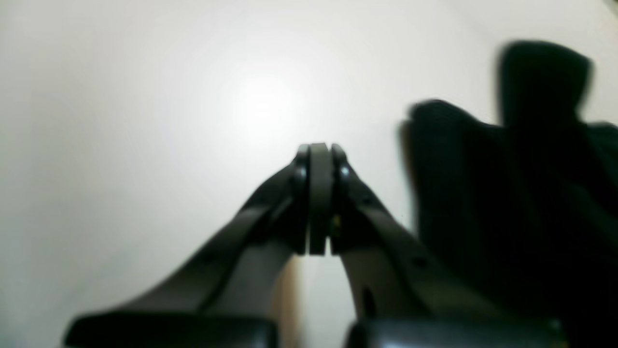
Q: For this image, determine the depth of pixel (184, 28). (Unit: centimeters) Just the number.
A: 18.7
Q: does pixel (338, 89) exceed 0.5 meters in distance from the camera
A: nope
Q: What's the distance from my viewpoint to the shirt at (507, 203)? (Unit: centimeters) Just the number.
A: 20.4
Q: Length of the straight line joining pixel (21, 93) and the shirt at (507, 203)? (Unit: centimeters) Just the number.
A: 33.7
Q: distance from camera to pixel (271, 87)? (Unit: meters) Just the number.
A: 0.190
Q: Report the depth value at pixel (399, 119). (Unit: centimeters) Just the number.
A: 20.8
